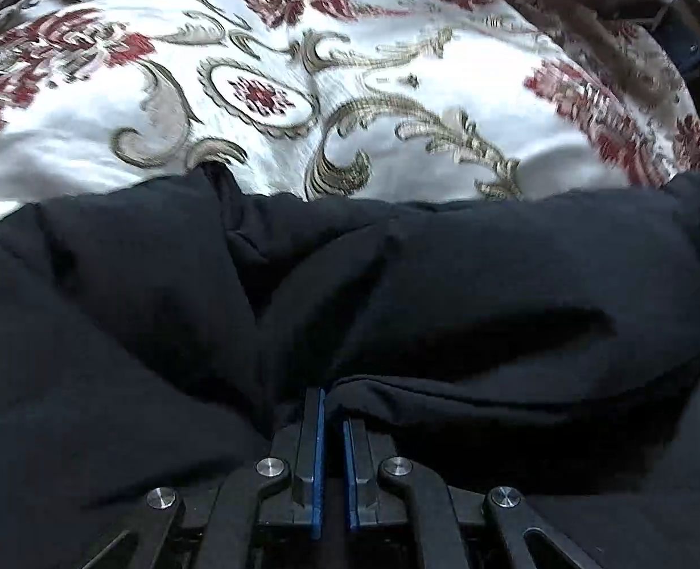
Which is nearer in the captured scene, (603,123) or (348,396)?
(348,396)

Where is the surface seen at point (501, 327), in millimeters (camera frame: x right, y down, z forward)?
(47, 12, 100)

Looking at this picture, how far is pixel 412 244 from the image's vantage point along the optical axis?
113 millimetres

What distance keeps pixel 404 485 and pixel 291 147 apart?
0.175 m

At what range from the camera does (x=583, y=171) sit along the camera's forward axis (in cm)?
16.4

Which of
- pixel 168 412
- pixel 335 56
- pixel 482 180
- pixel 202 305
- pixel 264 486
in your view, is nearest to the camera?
pixel 264 486

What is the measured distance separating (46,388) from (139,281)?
0.152ft

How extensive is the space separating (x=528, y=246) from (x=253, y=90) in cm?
18.0

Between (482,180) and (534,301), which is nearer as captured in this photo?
(534,301)

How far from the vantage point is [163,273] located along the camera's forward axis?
104 millimetres

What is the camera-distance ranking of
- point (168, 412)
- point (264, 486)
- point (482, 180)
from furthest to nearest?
point (482, 180) → point (168, 412) → point (264, 486)

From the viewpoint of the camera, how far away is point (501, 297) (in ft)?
0.331

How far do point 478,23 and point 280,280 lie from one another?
439 millimetres

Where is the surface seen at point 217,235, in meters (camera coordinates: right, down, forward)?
(-0.048, -0.018, 0.121)

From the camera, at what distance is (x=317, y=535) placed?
57 mm

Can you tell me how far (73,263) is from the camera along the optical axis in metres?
0.089

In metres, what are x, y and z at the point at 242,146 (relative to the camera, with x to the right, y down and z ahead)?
(-0.055, -0.073, 0.170)

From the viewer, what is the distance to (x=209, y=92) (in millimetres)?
167

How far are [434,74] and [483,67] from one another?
1.53 inches

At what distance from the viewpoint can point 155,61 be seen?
0.149 m

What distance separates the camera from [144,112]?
14.0cm

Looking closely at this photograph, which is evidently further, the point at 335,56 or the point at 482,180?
the point at 335,56
